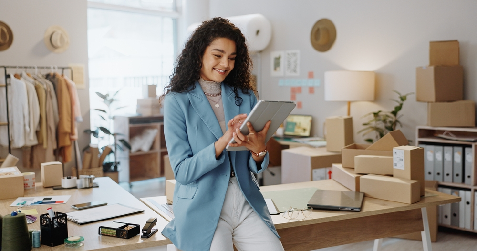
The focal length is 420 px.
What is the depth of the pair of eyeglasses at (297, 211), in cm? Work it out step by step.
Edge pixels: (283, 212), (311, 212)
Real size: about 13.5 cm
Size in pixels = 311 - 283 = 28 px
Depth = focal length * real size / size in pixels = 420 * 13.5 / 28 = 202.5 cm
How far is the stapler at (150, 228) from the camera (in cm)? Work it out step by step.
Edge pixels: (149, 218), (149, 237)
Real size: about 7.8 cm
Size in pixels = 237 - 218 = 19 px
Depth = focal length * real size / size in pixels = 420 * 7.8 / 19 = 172.4 cm
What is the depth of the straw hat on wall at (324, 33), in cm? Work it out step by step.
Edge pixels: (323, 18), (323, 52)
Real size: about 38.9 cm
Size in pixels = 52 - 18 = 34 px
Depth = focal length * real size / size in pixels = 420 * 38.9 / 34 = 480.5 cm
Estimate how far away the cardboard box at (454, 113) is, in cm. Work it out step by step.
Edge pixels: (427, 113), (475, 113)
Real size: about 39.6 cm
Size in pixels = 475 - 427 = 48 px
Depth = focal length * real size / size in pixels = 420 * 39.6 / 48 = 346.5 cm
